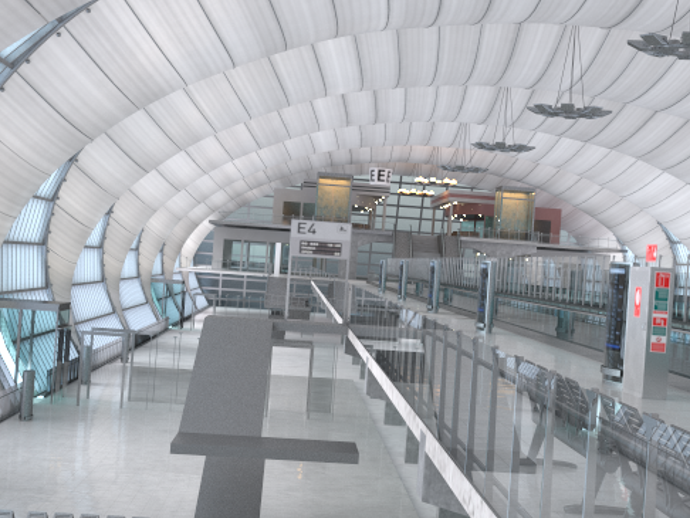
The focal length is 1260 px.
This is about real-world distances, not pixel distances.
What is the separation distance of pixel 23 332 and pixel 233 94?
1797cm

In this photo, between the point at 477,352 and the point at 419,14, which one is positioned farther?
the point at 419,14

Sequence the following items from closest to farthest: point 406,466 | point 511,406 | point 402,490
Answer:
point 511,406, point 402,490, point 406,466

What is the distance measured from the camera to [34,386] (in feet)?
170

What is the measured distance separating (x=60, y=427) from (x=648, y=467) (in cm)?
4223

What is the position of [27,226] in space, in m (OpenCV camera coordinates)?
(-14.88, -1.54, 59.85)

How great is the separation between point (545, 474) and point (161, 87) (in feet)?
140

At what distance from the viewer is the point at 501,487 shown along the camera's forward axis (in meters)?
8.06

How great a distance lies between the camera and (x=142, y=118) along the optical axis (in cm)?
6258

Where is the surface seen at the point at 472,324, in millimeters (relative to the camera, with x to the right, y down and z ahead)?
(3818, 1958, 37631)

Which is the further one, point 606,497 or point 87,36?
point 87,36

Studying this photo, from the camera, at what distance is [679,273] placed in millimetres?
24914

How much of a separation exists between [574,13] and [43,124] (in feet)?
67.6

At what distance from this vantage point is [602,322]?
24.7 meters

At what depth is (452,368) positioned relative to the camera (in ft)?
35.8

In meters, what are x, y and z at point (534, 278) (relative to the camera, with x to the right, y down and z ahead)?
(6.07, 0.64, 40.07)

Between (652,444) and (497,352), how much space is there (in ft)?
12.4

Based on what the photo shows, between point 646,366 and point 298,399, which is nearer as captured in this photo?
point 646,366

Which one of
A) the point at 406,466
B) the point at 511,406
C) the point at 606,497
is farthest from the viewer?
the point at 406,466

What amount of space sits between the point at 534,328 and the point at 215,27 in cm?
1921

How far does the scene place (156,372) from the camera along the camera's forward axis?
51.9 meters

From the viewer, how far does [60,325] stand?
5233 cm

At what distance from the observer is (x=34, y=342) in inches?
2035
